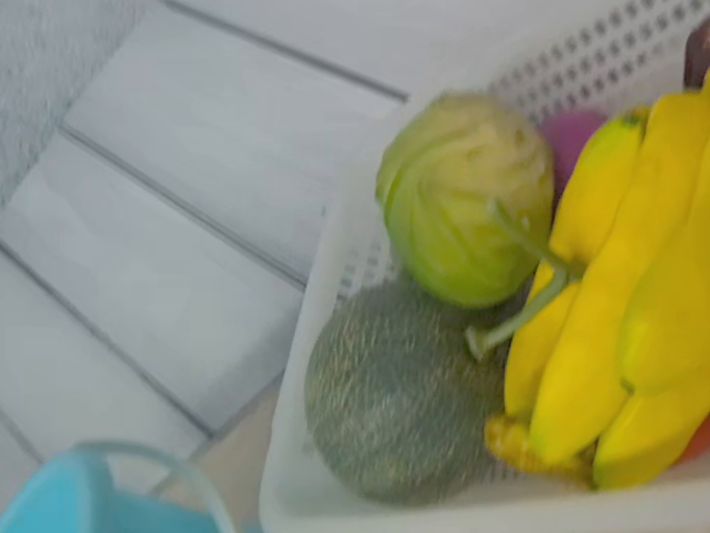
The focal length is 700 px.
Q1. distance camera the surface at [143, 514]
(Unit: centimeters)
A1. 42.4cm

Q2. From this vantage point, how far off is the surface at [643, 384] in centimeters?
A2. 23.1cm

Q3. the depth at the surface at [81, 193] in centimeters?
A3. 62.7cm

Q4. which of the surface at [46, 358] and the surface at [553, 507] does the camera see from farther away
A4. the surface at [46, 358]

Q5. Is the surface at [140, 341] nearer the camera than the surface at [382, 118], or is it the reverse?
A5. the surface at [382, 118]

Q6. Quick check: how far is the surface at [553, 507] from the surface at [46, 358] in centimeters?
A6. 61.5cm

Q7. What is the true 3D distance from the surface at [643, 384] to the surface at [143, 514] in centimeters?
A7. 29.2cm

